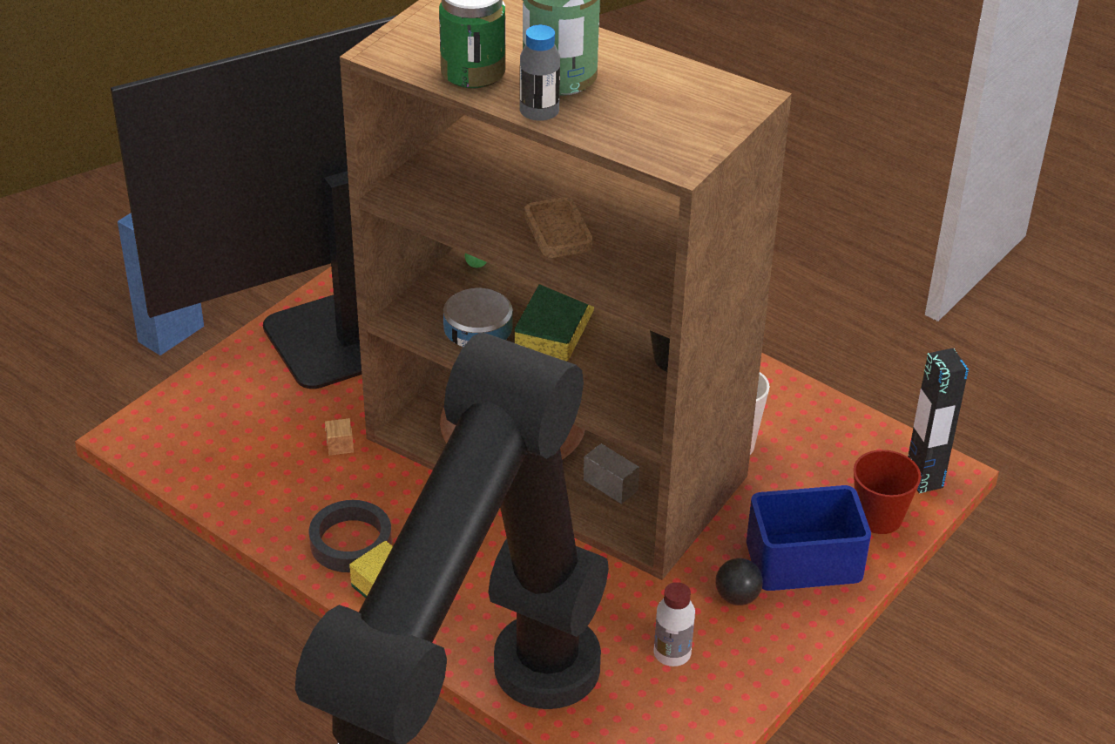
- the can near (476,315) / pixel (603,530) distance: 0.31m
- the bottle near (674,625) camera depth: 2.15m
- the can near (476,315) distance from viewpoint: 2.30m
- viewer distance to the box near (937,416): 2.33m
- Distance (the bottle near (674,625), the box near (937,416)): 0.45m
- lens-to-pixel (581,624) distance: 2.08m
- pixel (341,506) camera depth: 2.35m
- pixel (570,310) observed depth: 2.31m
